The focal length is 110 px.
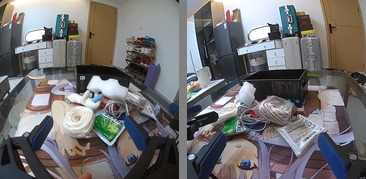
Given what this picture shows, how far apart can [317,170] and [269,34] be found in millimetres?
2026

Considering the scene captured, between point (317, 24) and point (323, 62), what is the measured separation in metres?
0.762

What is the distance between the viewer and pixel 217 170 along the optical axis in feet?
0.395

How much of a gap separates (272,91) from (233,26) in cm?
237.7

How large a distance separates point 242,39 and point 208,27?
100.9 cm

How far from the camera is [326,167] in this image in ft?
0.374

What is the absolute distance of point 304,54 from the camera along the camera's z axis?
5.643ft

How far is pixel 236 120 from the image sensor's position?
0.225 metres

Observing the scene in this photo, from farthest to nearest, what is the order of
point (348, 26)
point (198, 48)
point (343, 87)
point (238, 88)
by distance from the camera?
point (198, 48)
point (348, 26)
point (238, 88)
point (343, 87)

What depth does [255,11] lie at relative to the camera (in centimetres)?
197.3

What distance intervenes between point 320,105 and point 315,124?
0.266 feet

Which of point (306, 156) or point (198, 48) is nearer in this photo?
point (306, 156)

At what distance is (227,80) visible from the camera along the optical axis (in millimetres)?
2418

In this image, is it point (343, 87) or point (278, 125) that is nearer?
point (278, 125)

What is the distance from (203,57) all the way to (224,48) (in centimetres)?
90.9

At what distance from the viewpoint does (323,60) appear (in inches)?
79.79

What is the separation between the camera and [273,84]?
0.264 m

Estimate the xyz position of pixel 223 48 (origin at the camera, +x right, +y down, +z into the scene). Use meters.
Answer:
(-1.126, -0.908, 2.104)

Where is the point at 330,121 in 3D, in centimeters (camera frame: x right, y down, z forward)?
(11.2, 6.3, 20.6)

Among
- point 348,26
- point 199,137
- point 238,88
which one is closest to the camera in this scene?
point 199,137

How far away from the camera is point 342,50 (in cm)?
179.4

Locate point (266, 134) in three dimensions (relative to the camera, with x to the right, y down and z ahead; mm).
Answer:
(-18, 83, 194)

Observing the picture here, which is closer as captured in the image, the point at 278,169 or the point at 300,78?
the point at 278,169
